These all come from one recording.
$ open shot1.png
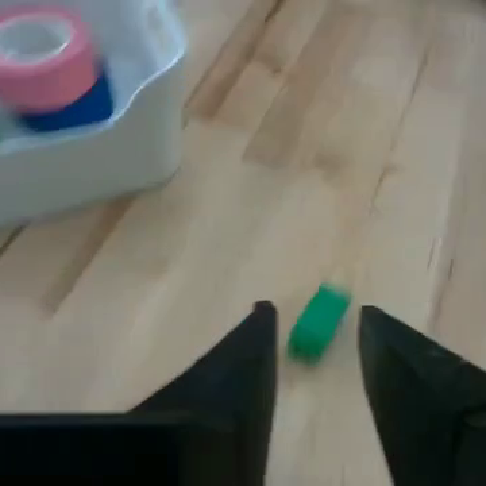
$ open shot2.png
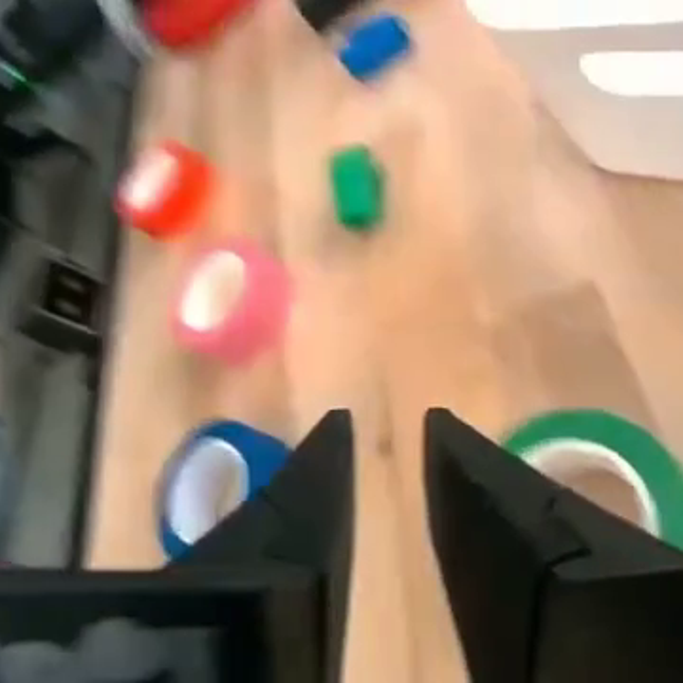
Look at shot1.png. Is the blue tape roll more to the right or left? Left
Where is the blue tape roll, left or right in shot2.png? Left
